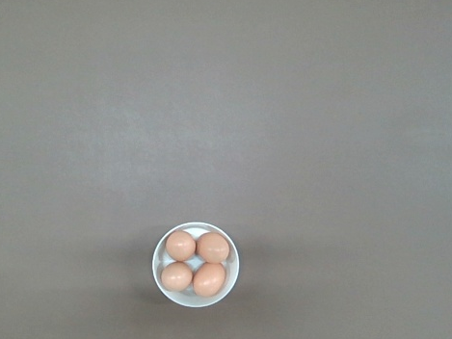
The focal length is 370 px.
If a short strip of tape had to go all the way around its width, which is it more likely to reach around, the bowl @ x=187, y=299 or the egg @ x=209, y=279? the egg
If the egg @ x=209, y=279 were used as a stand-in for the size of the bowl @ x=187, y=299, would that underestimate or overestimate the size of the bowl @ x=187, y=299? underestimate
